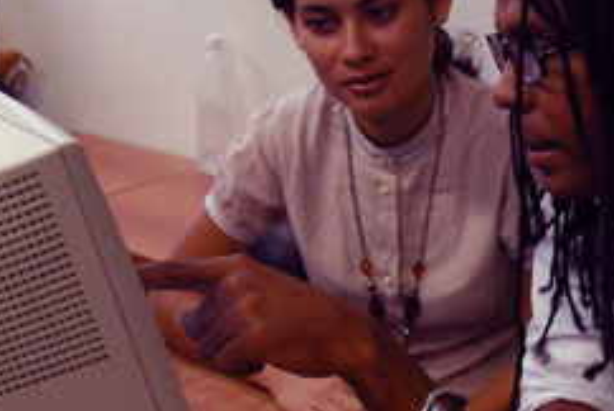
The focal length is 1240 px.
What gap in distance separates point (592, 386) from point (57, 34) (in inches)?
73.8

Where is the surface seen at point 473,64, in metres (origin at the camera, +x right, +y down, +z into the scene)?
(0.22, -0.19, 1.65)

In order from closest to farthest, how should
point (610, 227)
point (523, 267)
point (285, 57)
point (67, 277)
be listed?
point (67, 277) < point (610, 227) < point (523, 267) < point (285, 57)

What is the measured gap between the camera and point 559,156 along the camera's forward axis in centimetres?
103

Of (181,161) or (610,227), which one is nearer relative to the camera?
(610,227)

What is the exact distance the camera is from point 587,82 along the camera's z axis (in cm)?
98

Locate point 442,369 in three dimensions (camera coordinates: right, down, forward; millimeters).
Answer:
(172, 208, 1560)

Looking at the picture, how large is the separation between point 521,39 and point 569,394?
356 mm

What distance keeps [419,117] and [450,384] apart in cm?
34

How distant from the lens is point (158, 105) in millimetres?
2582

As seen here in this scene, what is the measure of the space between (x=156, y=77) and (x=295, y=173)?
103 centimetres

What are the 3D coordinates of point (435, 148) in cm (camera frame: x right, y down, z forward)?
(16, -7, 155)

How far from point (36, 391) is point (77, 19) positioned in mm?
2078

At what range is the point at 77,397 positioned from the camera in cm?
72

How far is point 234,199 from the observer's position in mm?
1636

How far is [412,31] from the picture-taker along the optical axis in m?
1.48

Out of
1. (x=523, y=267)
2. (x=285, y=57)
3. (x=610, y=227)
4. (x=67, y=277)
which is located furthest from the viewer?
(x=285, y=57)

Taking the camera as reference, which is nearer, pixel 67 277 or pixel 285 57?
pixel 67 277

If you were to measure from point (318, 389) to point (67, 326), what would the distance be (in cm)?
55

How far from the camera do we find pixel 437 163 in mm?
1547

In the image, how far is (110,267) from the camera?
2.33 feet

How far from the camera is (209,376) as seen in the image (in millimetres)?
1370

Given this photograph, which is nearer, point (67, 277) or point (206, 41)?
point (67, 277)
